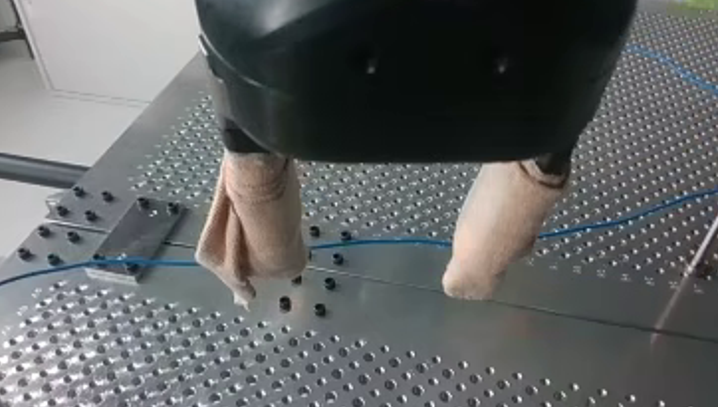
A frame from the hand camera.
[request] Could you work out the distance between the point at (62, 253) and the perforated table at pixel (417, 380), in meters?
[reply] 0.332 meters.
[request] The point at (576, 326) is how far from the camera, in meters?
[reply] 0.483 meters.
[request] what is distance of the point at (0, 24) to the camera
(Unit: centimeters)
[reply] 216.8 centimeters.
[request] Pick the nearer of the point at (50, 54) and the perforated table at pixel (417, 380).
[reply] The perforated table at pixel (417, 380).
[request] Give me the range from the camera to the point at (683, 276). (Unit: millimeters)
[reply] 528 millimeters.
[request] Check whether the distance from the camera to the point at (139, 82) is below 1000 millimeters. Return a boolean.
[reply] False
